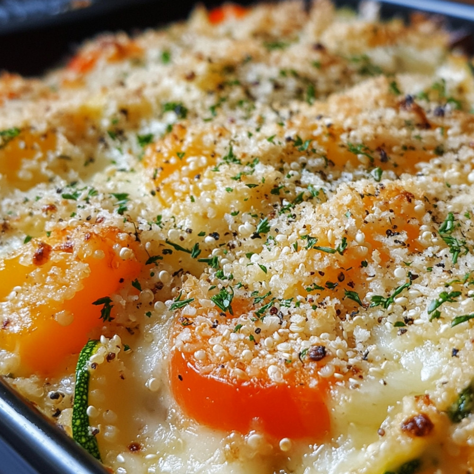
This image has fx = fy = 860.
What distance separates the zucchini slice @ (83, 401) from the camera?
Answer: 196 millimetres.
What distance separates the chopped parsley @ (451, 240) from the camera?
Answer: 212 millimetres.
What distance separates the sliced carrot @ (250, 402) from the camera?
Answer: 191 millimetres.
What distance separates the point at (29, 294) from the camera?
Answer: 211 millimetres.
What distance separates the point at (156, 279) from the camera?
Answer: 221 millimetres.
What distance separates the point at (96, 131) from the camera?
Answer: 276 millimetres.
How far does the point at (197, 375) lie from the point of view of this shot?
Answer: 195 millimetres.
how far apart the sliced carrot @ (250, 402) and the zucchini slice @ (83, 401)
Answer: 38 millimetres.
